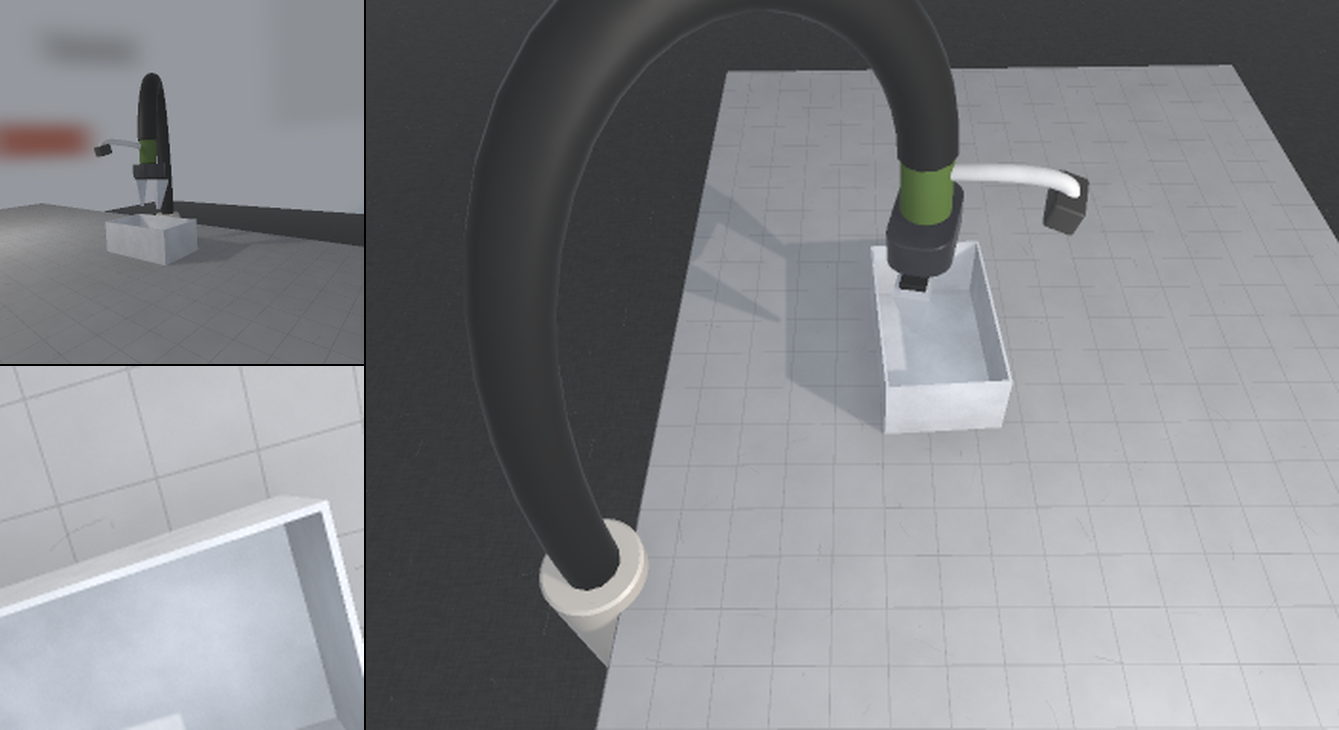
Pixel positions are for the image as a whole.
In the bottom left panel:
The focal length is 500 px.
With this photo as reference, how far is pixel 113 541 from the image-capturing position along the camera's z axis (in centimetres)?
23.9

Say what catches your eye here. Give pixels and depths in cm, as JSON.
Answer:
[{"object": "bin", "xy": [118, 710], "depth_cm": 24.6}]

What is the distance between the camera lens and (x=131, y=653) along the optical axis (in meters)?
0.243

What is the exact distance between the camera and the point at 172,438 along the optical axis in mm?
234

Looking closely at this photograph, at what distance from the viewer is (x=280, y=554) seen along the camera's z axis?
23.7 centimetres
